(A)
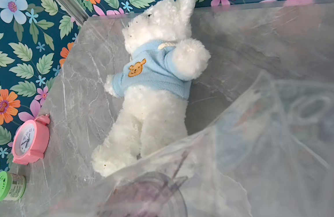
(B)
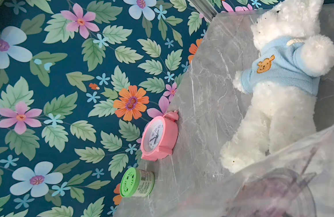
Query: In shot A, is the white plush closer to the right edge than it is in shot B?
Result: No.
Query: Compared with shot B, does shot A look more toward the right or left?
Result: Right.
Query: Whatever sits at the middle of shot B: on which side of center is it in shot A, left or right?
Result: Left.
